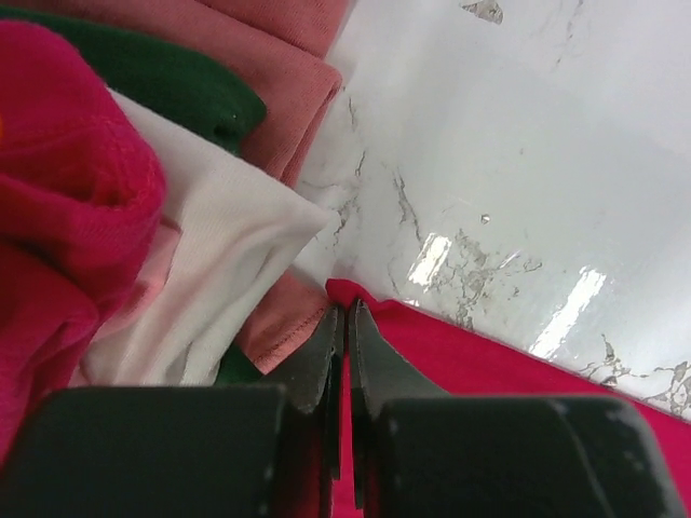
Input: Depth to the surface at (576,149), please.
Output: It's roughly 0.134 m from the lens.
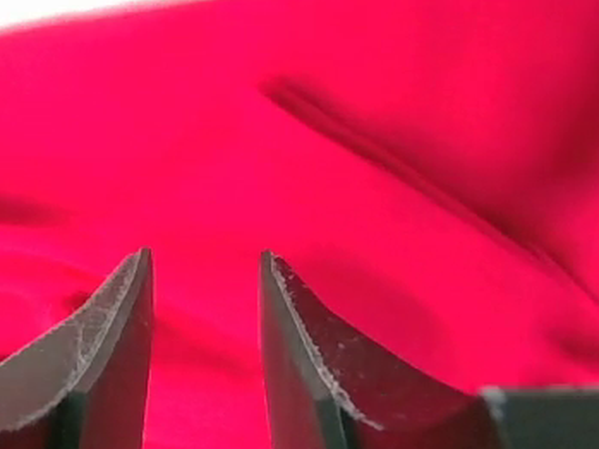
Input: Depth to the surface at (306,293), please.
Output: It's roughly 0.120 m from the lens.
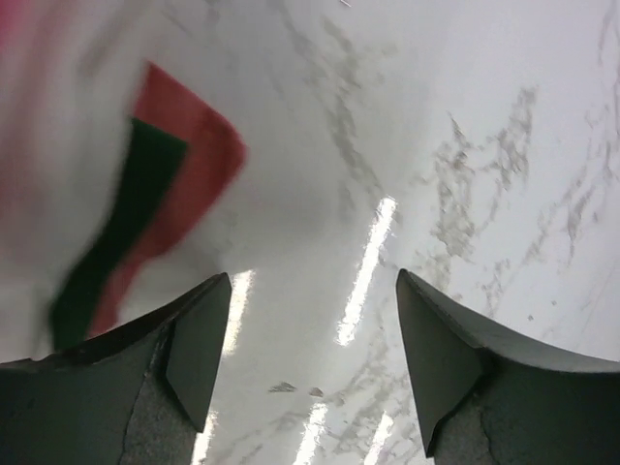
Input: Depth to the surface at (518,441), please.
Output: It's roughly 0.064 m from the lens.
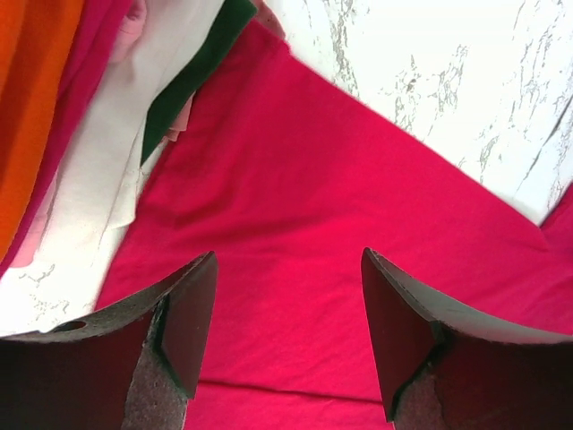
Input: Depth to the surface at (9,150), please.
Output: It's roughly 0.091 m from the lens.
